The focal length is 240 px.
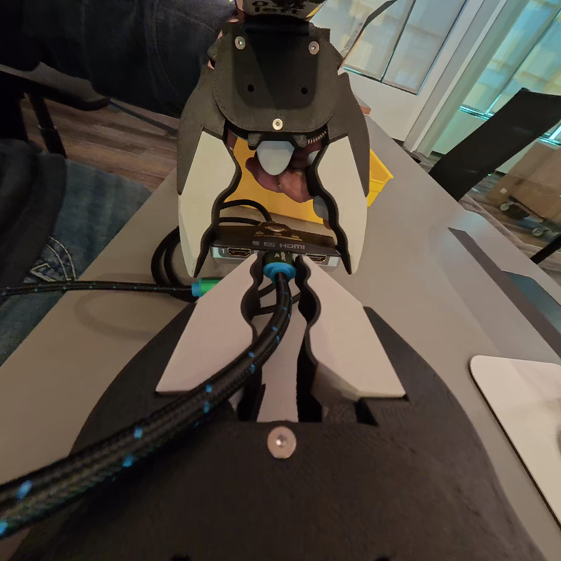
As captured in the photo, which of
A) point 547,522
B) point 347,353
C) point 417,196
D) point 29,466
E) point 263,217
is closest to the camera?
point 347,353

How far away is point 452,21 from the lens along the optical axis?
11.720ft

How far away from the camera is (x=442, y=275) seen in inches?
15.02

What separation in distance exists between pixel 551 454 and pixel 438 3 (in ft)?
18.695

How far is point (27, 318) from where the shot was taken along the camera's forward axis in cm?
20.5

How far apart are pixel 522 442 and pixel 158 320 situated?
1.126 ft

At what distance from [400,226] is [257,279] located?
1.463ft

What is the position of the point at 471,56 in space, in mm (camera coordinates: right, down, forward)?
(2897, -3392, 3571)

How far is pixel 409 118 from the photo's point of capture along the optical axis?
4.420 m

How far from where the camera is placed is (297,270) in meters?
0.132

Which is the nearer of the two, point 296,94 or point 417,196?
point 296,94

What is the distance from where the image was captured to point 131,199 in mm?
333

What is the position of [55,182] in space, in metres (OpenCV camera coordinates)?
(-0.264, -0.115, 0.277)

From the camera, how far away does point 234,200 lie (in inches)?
13.38

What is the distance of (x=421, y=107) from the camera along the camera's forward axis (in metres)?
4.301

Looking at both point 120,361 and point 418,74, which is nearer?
point 120,361

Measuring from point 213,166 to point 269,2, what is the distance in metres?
0.076

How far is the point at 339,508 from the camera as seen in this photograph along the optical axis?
41 mm

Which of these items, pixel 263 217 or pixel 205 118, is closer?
pixel 205 118

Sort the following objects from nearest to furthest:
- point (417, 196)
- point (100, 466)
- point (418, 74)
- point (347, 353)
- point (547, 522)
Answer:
point (100, 466), point (347, 353), point (547, 522), point (417, 196), point (418, 74)

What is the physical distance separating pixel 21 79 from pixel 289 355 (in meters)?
0.474

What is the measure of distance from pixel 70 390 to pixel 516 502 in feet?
1.103

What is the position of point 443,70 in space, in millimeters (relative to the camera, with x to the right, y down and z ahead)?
(2719, -3495, 3941)
